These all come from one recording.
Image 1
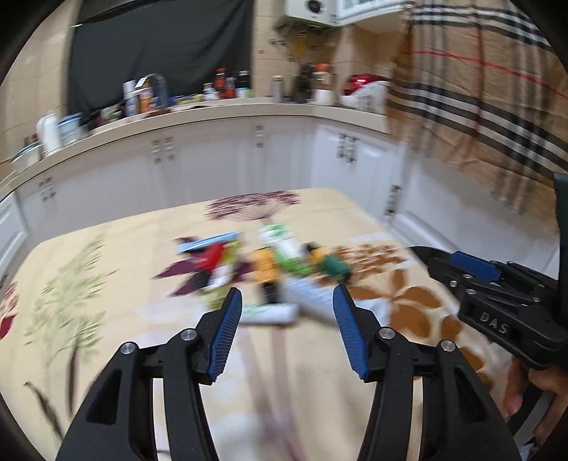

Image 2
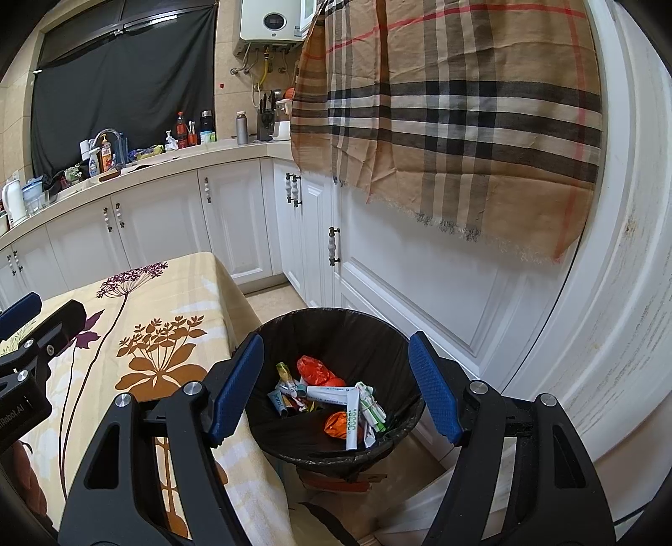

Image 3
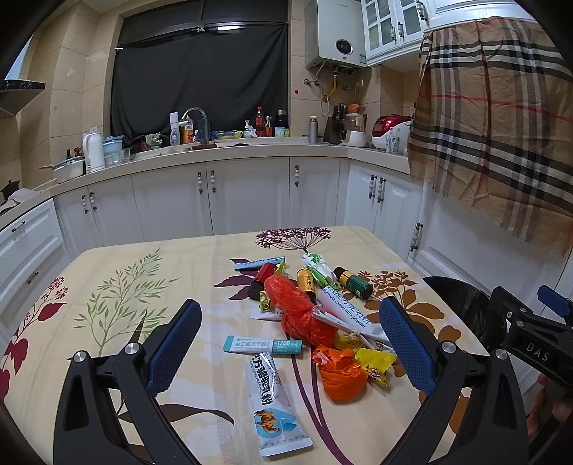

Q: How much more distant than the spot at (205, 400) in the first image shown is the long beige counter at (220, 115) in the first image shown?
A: ~71.9 centimetres
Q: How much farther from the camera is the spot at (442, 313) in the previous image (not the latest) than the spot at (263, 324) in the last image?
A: 18.6 centimetres
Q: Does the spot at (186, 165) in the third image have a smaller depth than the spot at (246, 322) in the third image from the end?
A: no
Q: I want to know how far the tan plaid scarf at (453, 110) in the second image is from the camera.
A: ~25.0 centimetres
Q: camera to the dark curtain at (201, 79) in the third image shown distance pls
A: ~124.4 centimetres
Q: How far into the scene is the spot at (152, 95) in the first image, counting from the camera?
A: ~103.8 centimetres
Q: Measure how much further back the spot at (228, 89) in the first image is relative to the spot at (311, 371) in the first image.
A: ~110.1 centimetres
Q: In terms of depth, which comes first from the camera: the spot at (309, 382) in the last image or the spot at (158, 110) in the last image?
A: the spot at (309, 382) in the last image
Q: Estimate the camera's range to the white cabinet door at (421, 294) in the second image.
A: ~48.7 centimetres
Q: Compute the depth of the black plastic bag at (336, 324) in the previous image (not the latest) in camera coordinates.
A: ~44.2 centimetres
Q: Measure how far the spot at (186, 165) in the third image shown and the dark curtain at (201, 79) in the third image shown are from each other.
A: ~90.6 centimetres
